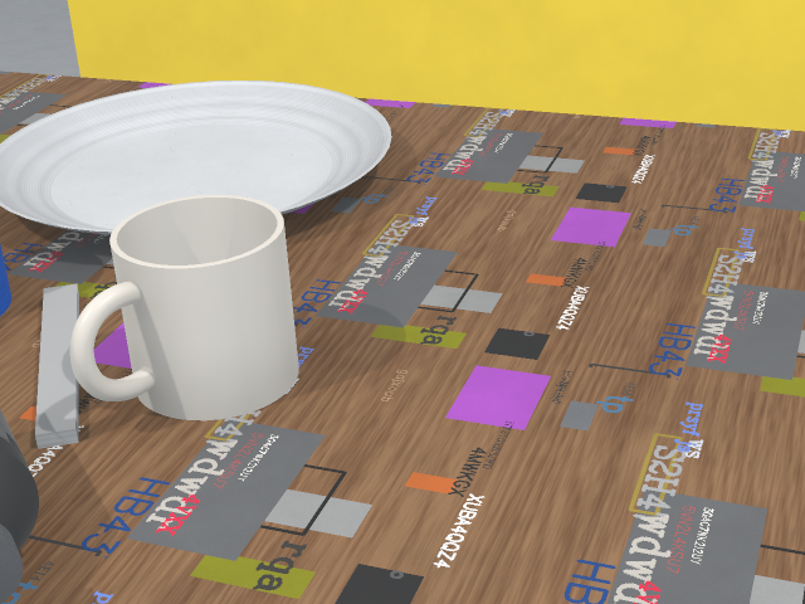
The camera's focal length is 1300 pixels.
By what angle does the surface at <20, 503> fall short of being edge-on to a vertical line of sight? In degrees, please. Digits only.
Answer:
9
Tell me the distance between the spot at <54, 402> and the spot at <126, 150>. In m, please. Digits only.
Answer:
0.32
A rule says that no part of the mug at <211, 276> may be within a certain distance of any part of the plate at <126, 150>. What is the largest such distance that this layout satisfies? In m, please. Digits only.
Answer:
0.08
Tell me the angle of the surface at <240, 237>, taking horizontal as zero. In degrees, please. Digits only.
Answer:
90
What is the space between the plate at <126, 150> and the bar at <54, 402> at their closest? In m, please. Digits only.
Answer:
0.04
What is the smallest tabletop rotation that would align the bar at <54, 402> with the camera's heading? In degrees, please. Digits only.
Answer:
11
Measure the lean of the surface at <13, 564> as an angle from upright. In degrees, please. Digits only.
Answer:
0
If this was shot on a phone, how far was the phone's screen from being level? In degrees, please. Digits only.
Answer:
62
